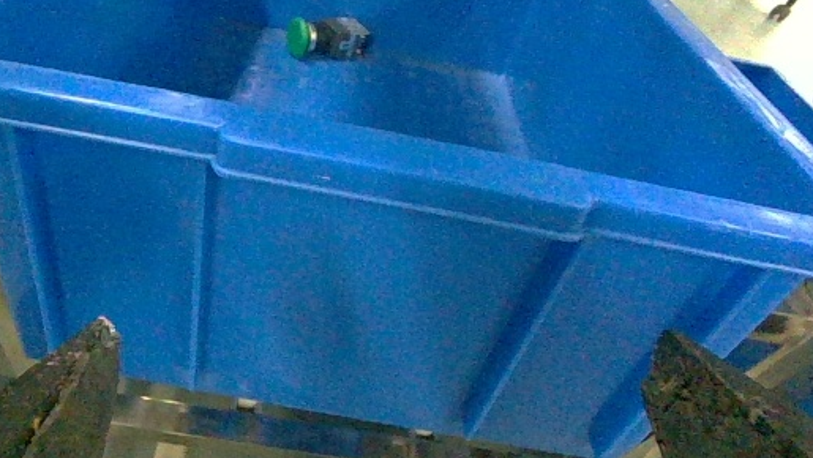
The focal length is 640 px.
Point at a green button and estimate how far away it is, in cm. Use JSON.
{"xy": [325, 38], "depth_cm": 61.6}
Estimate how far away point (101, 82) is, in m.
0.20
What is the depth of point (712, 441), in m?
0.08
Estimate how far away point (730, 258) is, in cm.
20.5
